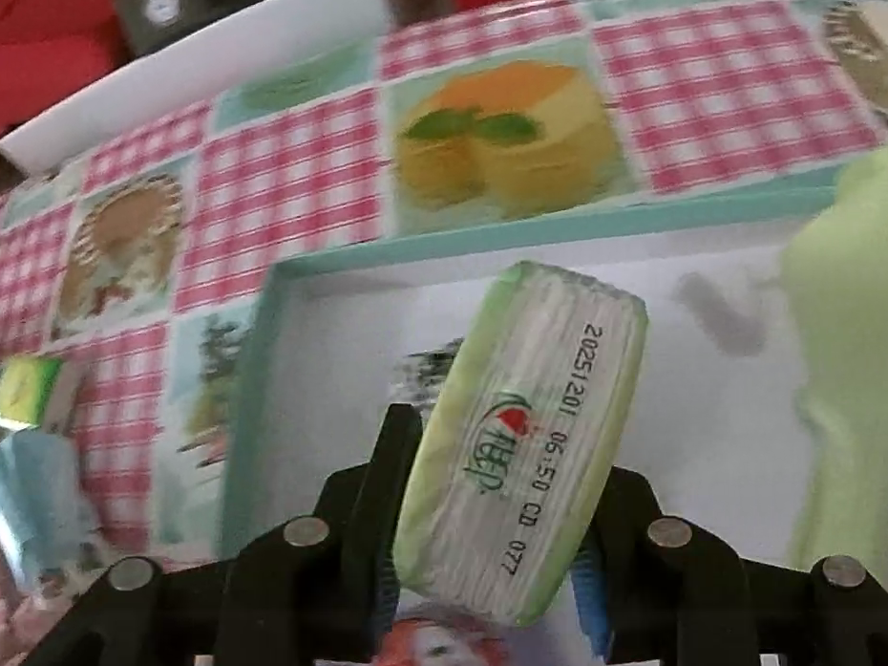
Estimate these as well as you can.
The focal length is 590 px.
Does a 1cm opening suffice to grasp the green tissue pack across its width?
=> No.
